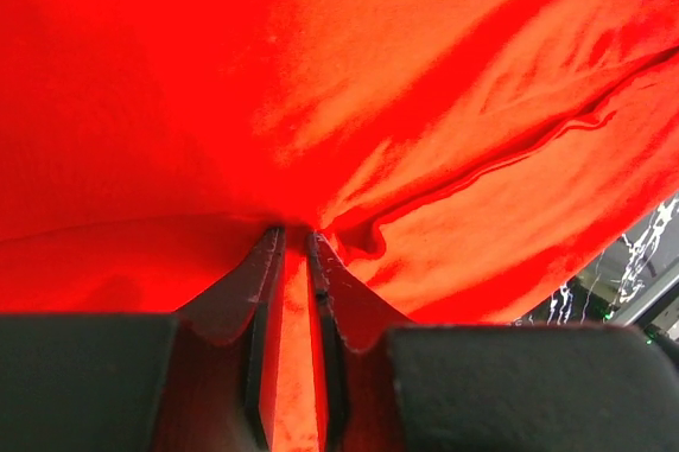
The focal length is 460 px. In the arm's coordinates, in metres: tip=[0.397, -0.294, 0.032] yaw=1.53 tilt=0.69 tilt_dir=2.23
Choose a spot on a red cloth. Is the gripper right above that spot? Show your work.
Red cloth: at (430, 78)
Spot straight below the gripper: (287, 234)
Error right in the picture ~ 0.059 m
Error up in the picture ~ 0.044 m
Picture right, in the arm's axes = (cos(yaw), sin(yaw)) = (cos(1.53), sin(1.53)) = (0.041, 0.999)
Picture up, in the arm's axes = (-sin(yaw), cos(yaw)) = (-0.999, 0.041)
Move = error right * picture right + error up * picture up = 0.059 * (0.041, 0.999) + 0.044 * (-0.999, 0.041) = (-0.042, 0.061) m
Goal = tip + move = (0.397, -0.294) + (-0.042, 0.061) = (0.355, -0.233) m
Distance to move = sqrt((-0.042)**2 + 0.061**2) = 0.074 m
Lined up (within 0.02 m)? 0.074 >= 0.02, so no
